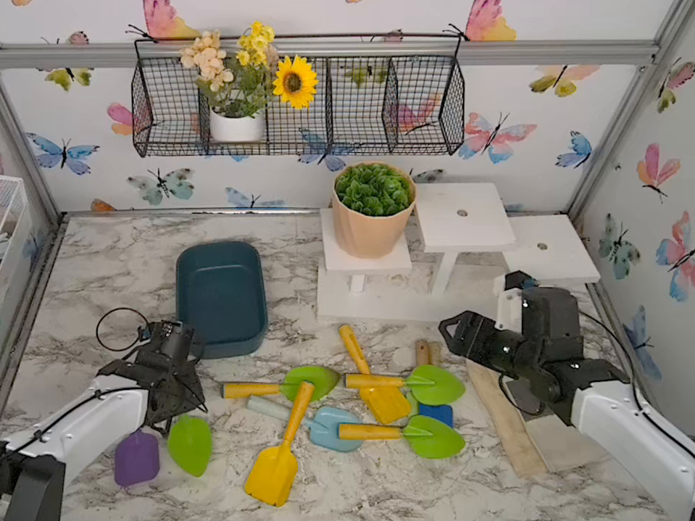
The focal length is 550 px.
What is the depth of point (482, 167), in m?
1.17
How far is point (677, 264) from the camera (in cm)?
94.1
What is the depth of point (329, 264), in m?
0.94
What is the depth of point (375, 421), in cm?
92.0
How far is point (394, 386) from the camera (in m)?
0.95
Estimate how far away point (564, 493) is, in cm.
85.4
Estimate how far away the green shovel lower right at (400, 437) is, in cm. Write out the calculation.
Actual size ≈ 20.9 cm
Edges: (339, 437), (462, 437)
Apparent size = 462 − 339 = 123 px
Depth = focal length × actual size ÷ apparent size = 550 × 20.9 ÷ 123 = 93.5 cm
